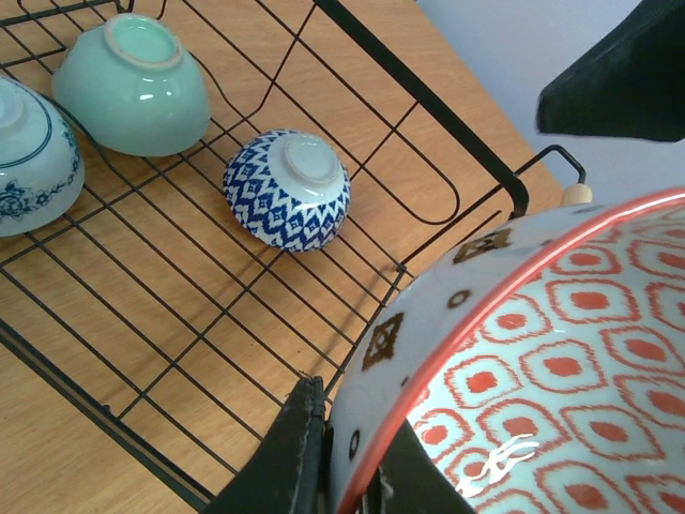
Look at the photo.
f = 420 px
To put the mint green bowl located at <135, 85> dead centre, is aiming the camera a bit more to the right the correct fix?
no
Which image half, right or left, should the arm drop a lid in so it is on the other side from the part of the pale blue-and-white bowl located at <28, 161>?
right
